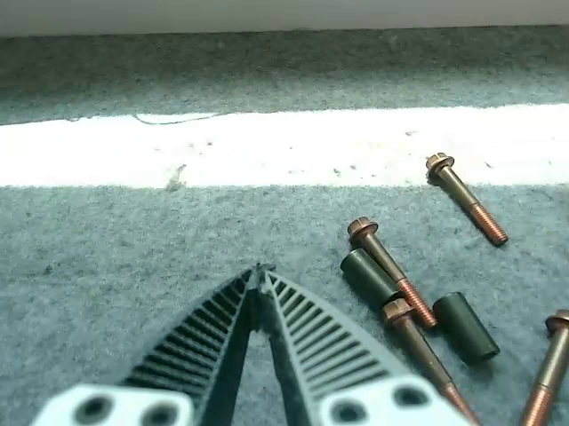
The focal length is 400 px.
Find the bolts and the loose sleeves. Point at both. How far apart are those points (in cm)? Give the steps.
Bolts: at (466, 196), depth: about 26.5 cm
Loose sleeves: at (370, 276), depth: about 22.2 cm
Gap in the image plane: about 8.6 cm
Depth gap = 26.5 - 22.2 = 4.3 cm
Straight-line distance = sqrt(gap in the image plane^2 + depth gap^2) = sqrt(8.6^2 + 4.3^2) = 9.6 cm
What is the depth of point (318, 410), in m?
0.07
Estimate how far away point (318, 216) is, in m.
0.27
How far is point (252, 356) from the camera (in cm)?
21.0
